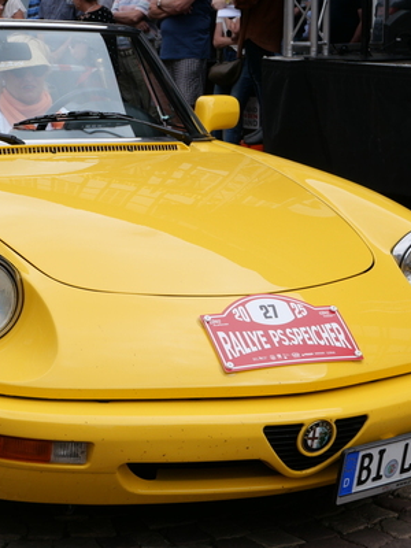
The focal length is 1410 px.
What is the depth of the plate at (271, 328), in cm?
323.0
